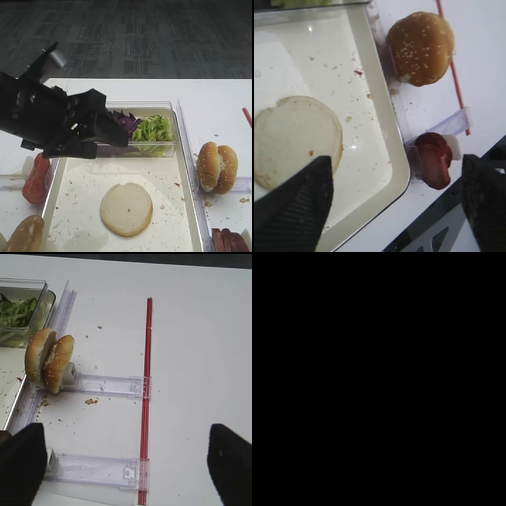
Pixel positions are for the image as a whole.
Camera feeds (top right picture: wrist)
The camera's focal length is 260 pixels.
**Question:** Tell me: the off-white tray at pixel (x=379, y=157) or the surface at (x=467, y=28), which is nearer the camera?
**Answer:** The nearer one is the off-white tray at pixel (x=379, y=157).

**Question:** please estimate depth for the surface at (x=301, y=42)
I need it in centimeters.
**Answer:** Around 26.5 centimeters.

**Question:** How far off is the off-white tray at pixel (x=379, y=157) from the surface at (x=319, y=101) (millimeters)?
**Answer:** Just about 106 millimeters.

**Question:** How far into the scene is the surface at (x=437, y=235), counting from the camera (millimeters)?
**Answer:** It's about 470 millimeters away.

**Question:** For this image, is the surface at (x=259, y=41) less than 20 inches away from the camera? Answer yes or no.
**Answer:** Yes

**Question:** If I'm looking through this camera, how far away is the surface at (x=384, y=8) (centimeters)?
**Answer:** Around 33.9 centimeters.

